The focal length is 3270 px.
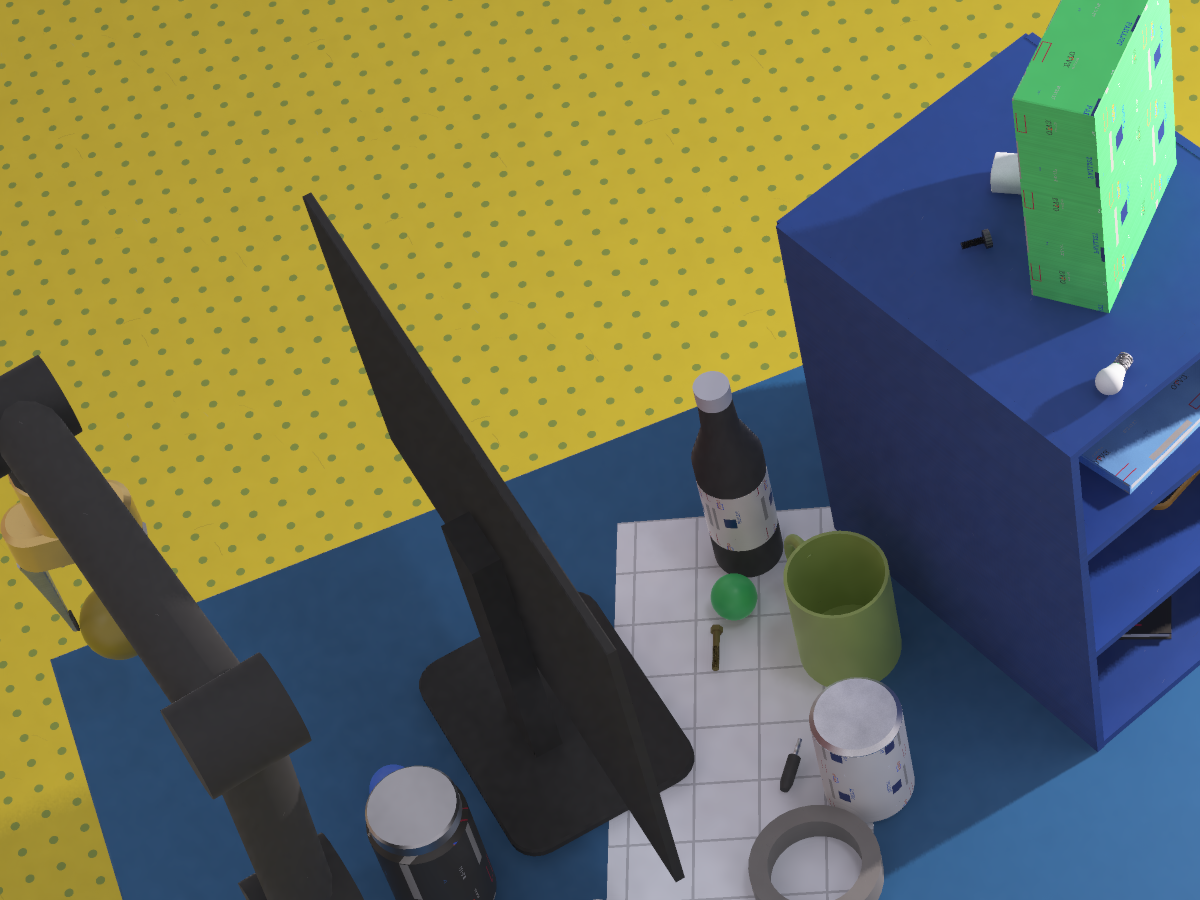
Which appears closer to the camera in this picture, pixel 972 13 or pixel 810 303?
pixel 810 303

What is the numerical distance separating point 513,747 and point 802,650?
255 millimetres

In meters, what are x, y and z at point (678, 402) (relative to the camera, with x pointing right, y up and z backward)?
(0.098, 0.059, -4.079)

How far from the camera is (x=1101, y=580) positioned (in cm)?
257.2

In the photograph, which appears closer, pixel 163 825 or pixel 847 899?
pixel 847 899

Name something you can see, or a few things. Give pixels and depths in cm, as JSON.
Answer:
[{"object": "box", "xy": [1094, 144], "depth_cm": 225.1}, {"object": "bulb", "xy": [1113, 374], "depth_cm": 233.8}]

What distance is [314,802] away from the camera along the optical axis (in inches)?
107.84

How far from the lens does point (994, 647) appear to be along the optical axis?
8.799 feet

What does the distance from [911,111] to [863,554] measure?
1709mm

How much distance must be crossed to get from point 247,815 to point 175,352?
6.906 feet

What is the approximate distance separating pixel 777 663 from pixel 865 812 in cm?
17.9

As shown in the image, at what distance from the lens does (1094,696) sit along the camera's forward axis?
257.6 cm

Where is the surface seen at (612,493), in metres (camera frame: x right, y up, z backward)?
(0.011, -0.038, -2.880)

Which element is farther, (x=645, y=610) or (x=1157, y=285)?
(x=645, y=610)

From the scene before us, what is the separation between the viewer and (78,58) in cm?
463.5

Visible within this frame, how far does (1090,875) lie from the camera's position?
2.575m

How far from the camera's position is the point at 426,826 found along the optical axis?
253.9 centimetres

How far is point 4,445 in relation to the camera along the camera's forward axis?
2436mm
